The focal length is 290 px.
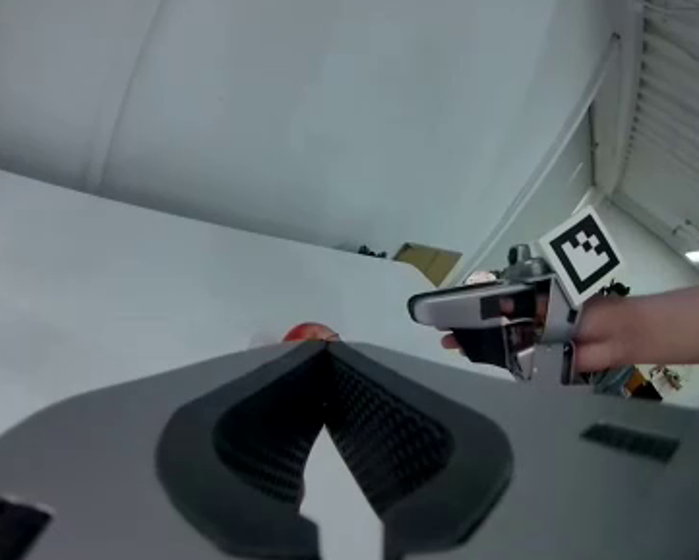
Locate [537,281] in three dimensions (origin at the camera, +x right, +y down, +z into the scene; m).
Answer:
(0.157, 0.008, 0.230)

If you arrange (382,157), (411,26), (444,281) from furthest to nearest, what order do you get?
(444,281) → (382,157) → (411,26)

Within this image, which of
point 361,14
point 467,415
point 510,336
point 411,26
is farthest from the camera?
point 411,26

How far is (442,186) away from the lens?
997 millimetres

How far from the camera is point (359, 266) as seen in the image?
0.69 metres

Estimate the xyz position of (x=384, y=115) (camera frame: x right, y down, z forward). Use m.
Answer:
(0.092, -0.397, 0.637)

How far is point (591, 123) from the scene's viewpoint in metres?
2.10

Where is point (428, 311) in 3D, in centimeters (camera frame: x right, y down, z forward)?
(6.9, 2.8, 25.7)

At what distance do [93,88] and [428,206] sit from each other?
101.7 cm

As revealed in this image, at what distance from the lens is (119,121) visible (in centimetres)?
35.4

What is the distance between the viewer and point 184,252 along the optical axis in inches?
15.52

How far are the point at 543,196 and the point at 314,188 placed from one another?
263.5cm

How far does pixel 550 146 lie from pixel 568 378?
1706 mm

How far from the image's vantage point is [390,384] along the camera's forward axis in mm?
88

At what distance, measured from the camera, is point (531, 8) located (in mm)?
602

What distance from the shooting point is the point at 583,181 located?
3181 mm

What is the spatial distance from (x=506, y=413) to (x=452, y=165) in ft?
3.34

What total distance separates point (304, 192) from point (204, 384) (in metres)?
0.66

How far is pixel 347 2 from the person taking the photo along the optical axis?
391mm

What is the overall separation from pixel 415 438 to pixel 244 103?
56.2cm

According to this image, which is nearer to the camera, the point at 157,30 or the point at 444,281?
the point at 157,30

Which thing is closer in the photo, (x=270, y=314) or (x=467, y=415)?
(x=467, y=415)

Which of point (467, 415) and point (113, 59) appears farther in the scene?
point (113, 59)
